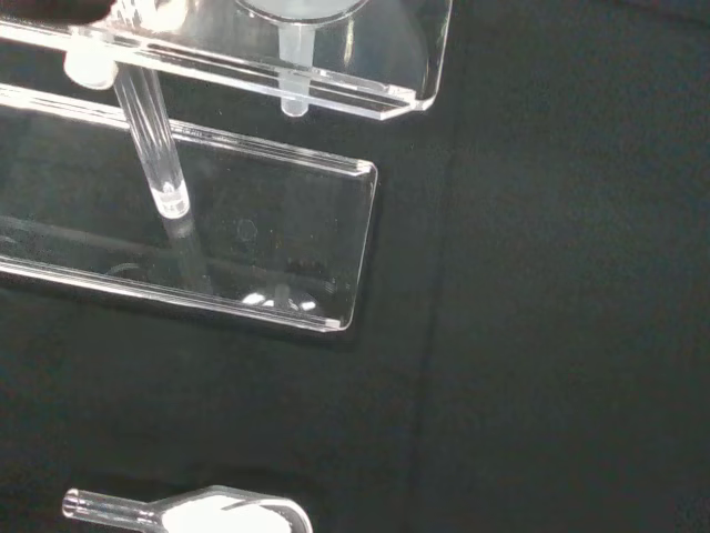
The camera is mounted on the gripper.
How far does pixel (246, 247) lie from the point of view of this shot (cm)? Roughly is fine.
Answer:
35
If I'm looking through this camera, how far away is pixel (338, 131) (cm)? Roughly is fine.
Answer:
38
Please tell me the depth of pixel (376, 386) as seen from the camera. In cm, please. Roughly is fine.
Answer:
33
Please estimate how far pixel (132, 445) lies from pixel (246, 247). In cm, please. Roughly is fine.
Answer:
11
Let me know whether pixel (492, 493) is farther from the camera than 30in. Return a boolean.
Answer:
false
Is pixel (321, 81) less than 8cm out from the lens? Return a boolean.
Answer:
false
